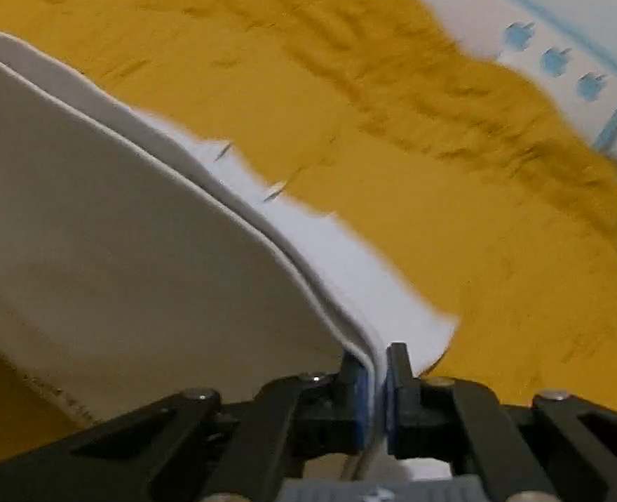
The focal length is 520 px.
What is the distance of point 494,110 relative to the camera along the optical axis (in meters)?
1.42

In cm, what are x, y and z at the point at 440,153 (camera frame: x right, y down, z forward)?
(27.9, -20.8, 107.5)

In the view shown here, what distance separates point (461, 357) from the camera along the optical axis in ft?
1.76

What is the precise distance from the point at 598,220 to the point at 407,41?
0.80 m

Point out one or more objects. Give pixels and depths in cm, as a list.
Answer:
- bedspread (456, 151): 111.4 cm

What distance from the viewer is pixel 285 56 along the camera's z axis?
1.16m

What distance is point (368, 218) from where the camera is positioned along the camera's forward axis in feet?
2.30

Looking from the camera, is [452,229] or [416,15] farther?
[416,15]

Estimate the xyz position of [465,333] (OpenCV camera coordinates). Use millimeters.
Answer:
(179, 96, 577)

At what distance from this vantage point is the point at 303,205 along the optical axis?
65.1 cm

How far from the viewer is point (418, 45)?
59.30 inches

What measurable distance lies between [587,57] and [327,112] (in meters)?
1.36

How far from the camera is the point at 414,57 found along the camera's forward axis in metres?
1.49

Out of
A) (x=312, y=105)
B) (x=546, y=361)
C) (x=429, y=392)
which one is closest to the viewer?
(x=429, y=392)

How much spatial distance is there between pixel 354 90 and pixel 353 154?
40.9 cm

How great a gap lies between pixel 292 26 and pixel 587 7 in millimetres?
1213

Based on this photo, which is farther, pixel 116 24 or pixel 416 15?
pixel 416 15

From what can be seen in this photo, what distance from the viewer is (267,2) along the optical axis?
1.32 metres
